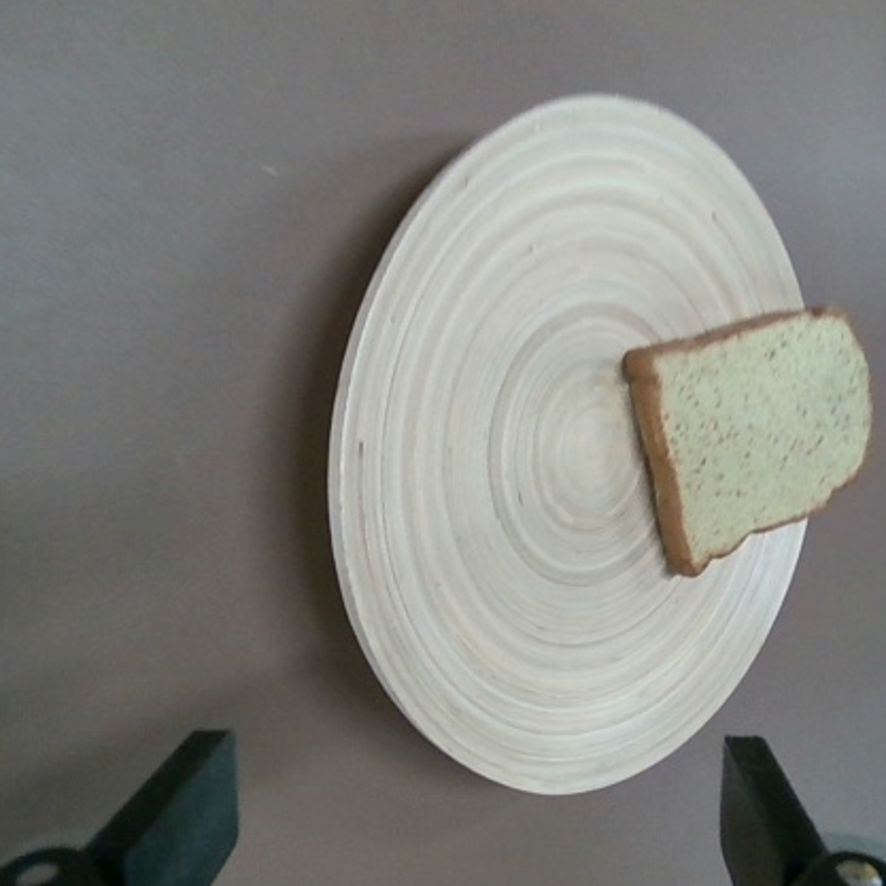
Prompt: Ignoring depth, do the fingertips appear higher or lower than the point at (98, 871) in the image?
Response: In the image, the fingertips appear higher than the point at (98, 871).

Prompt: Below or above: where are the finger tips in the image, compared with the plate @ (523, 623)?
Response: In the image, the finger tips are below the plate @ (523, 623).

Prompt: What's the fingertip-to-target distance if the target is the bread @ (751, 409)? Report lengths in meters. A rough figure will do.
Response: 0.29 meters.

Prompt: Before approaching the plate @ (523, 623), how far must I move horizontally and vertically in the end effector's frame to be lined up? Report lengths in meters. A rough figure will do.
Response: The in-plane displacement from the gripper axis to the plate @ (523, 623) amounts to 0.01 meters right and 0.03 meters down.

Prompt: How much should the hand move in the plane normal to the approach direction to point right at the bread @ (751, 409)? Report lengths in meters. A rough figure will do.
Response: The gripper should go 0.12 meters right and 0.06 meters up.

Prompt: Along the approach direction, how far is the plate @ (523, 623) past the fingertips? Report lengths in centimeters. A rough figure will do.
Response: 18 centimeters or so.

